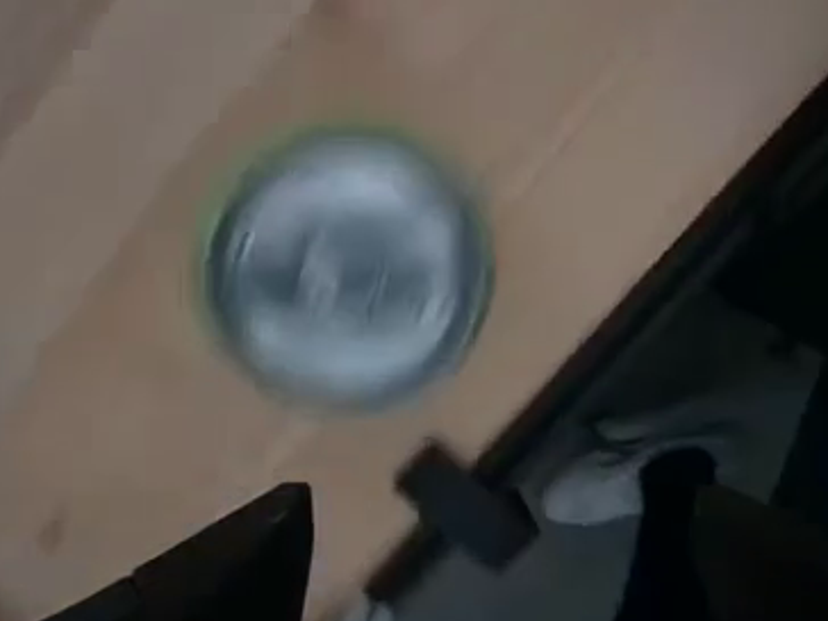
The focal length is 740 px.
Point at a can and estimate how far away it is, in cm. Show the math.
Location: (349, 267)
Edges: (227, 209), (475, 333)
Size in the image = √((475 − 227)² + (333 − 209)²) = 277 px
Physical size ≈ 9.9 cm
Depth = focal length × physical size / size in the image = 740 × 9.9 / 277 = 26.4 cm
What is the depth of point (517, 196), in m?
0.269
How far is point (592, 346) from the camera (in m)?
0.288
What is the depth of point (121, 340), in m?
0.260
